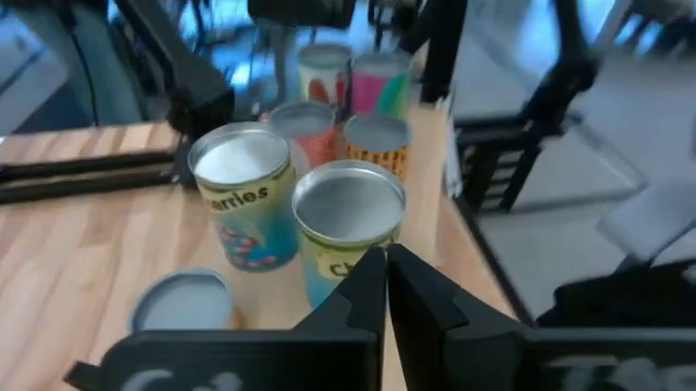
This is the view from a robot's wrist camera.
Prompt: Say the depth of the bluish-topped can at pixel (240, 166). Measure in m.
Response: ~0.220 m

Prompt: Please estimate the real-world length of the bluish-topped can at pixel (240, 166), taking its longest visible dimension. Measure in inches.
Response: ~4.5 in

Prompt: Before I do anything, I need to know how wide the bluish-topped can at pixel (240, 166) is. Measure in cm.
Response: ~5.9 cm

